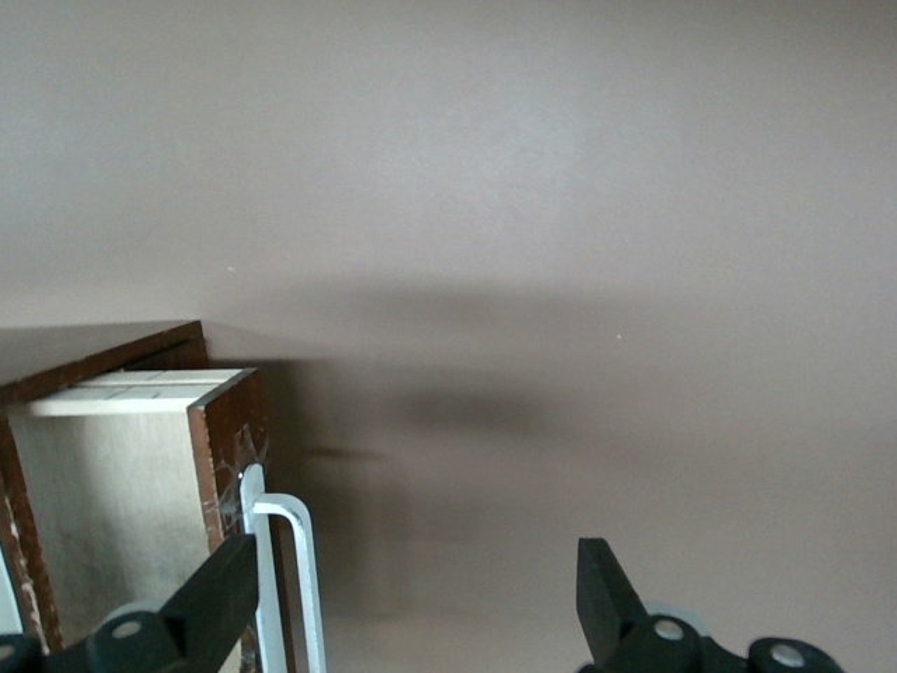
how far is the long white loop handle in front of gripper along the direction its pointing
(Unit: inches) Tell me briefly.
Approximately 6.6 in.

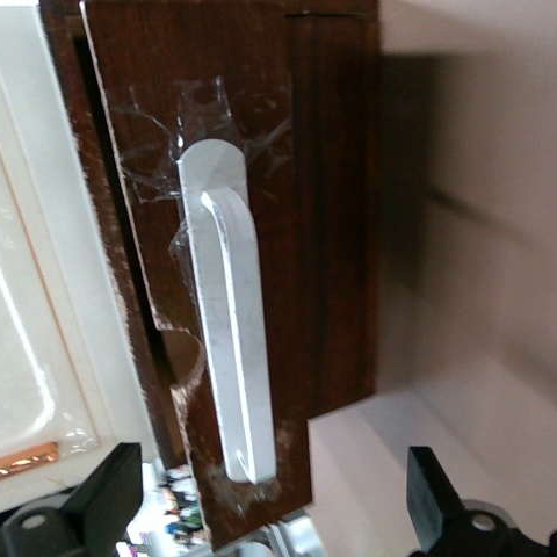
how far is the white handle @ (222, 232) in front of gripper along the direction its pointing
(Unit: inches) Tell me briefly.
Approximately 1.5 in.

